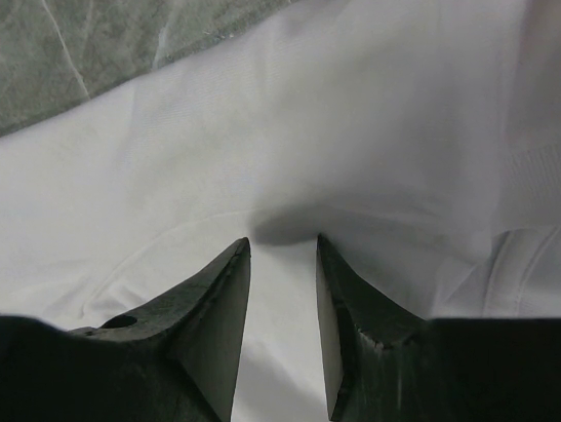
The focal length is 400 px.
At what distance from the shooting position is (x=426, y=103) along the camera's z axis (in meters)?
0.107

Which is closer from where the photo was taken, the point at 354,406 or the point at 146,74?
the point at 354,406

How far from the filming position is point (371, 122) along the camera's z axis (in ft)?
0.380

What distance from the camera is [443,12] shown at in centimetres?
9.3

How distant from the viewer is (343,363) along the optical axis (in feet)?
0.237

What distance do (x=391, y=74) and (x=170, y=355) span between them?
0.087 metres

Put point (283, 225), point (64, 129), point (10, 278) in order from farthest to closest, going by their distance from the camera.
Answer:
1. point (10, 278)
2. point (64, 129)
3. point (283, 225)

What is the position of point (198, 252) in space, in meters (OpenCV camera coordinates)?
(-0.035, 0.018, 0.175)

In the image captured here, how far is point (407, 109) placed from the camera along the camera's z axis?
0.110 metres

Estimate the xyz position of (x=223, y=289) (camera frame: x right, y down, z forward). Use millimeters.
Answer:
(-14, 20, 103)

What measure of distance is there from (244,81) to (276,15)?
0.070ft

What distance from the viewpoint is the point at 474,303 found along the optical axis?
13.7 centimetres

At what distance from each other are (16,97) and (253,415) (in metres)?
0.204

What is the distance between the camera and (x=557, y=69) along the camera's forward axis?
91 millimetres

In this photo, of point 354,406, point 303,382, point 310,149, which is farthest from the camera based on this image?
point 303,382

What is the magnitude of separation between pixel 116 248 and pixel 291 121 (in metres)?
0.118

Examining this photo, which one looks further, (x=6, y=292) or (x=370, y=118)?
(x=6, y=292)

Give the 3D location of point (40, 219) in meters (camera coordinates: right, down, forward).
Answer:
(-0.124, 0.004, 0.211)

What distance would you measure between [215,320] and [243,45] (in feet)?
0.254

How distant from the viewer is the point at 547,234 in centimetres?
11.4

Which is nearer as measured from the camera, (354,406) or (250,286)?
(354,406)

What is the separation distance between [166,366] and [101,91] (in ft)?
0.423

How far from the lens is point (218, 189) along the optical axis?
151 millimetres
